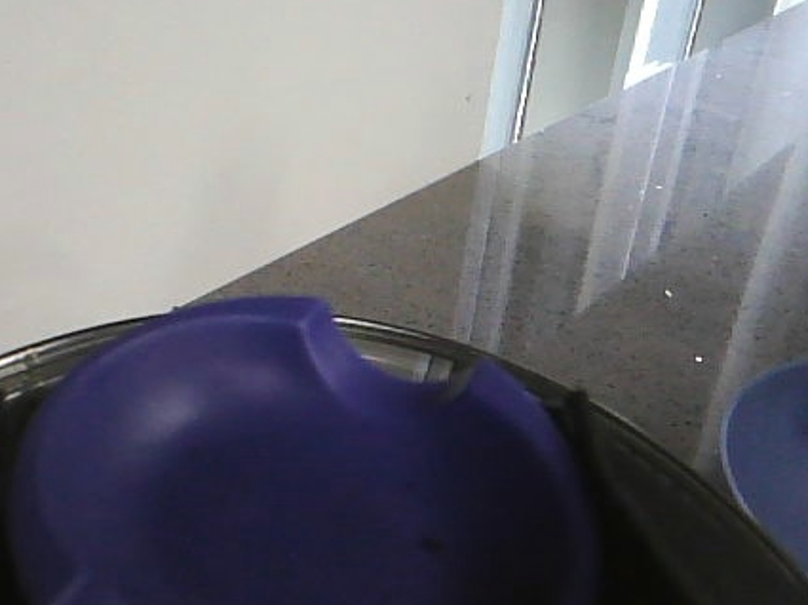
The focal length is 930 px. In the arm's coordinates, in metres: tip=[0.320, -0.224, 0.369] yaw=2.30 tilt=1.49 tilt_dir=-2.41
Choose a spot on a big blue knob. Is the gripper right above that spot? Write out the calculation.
Big blue knob: pixel (301, 520)
Going straight down, the gripper lands at: (298, 462)
Error right in the image ≈ 0.001 m
Error up in the image ≈ -0.023 m
Image right, in the arm's axes = (cos(yaw), sin(yaw)) = (cos(2.30), sin(2.30)) = (-0.666, 0.746)
Image up, in the arm's axes = (-sin(yaw), cos(yaw)) = (-0.746, -0.666)
Move = error right × image right + error up × image up = 0.001 × (-0.666, 0.746) + (-0.023) × (-0.746, -0.666) = (0.016, 0.016) m
Target = tip + move = (0.320, -0.224) + (0.016, 0.016) = (0.336, -0.208) m
Distance to move = √(0.016² + 0.016²) = 0.023 m
Lined up (within 0.02 m)? 0.023 ≥ 0.02, so no
